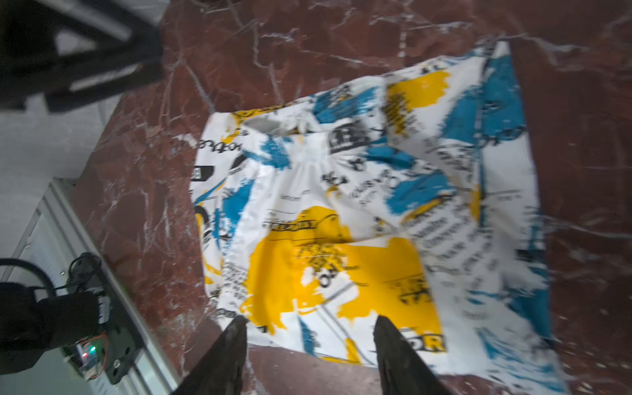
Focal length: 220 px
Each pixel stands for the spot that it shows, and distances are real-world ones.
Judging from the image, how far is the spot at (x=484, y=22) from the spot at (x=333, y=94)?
6.1 inches
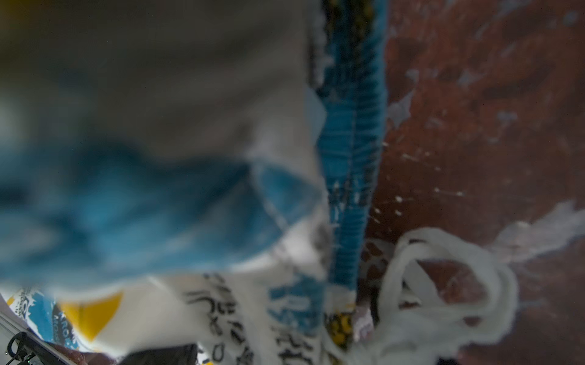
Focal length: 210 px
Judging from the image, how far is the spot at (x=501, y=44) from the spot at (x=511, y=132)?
1.0 inches
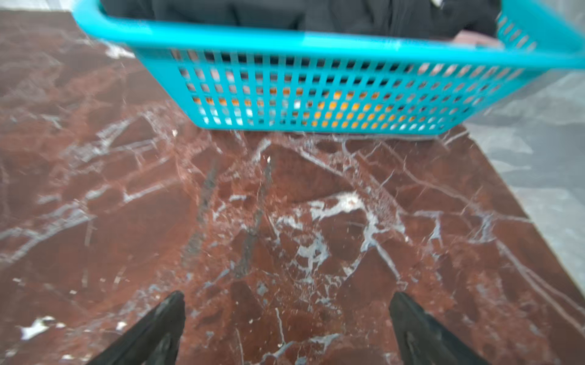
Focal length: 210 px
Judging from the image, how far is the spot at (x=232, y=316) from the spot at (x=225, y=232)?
2.2 inches
